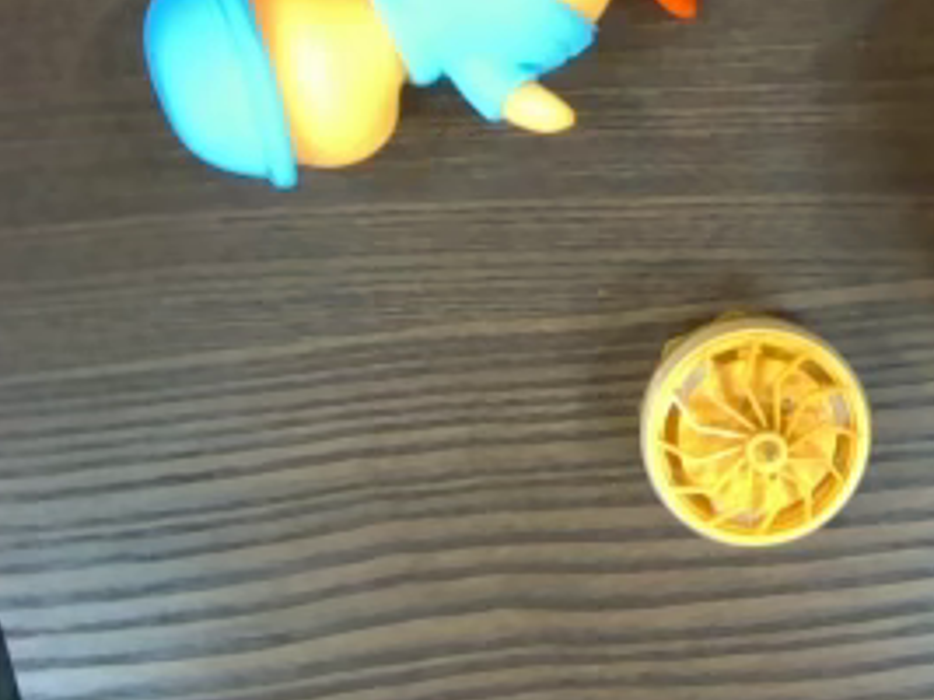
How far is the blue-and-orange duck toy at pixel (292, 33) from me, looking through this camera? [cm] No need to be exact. 22 centimeters
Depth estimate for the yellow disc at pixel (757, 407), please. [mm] 251 millimeters
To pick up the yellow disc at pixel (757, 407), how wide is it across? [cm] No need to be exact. 5 centimeters
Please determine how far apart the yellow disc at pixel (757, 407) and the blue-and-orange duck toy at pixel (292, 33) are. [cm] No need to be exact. 13 centimeters
